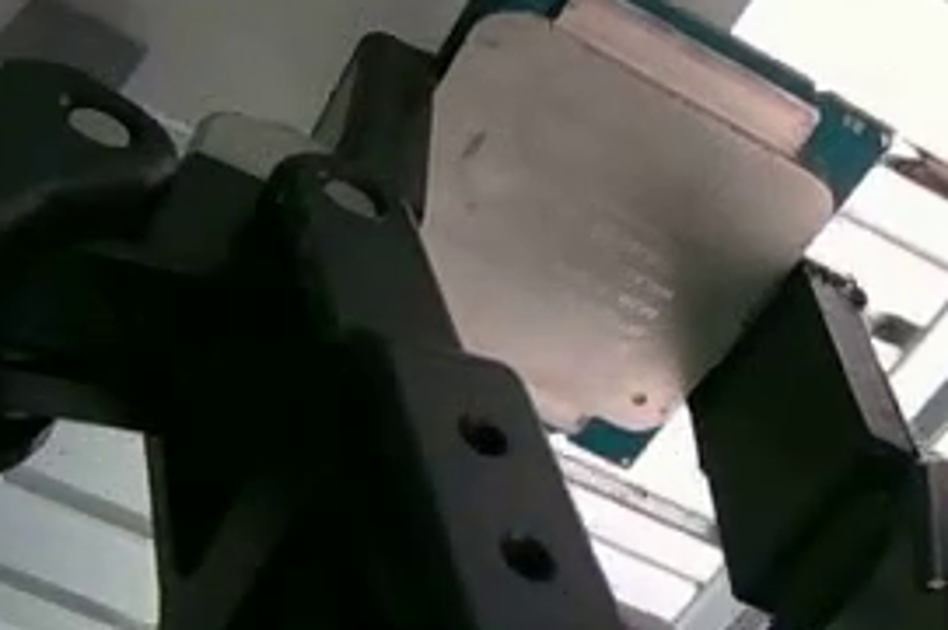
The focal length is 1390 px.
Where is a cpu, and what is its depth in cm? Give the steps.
Location: (631, 229)
Edges: (431, 97), (760, 303)
Size in the image = sqrt((760 - 431)**2 + (303 - 97)**2) = 388 px
True size ~ 4.3 cm
Depth = focal length * true size / size in the image = 1390 * 4.3 / 388 = 15.4 cm
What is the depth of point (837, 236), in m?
0.332
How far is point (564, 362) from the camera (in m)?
0.158
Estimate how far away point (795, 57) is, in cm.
30.7
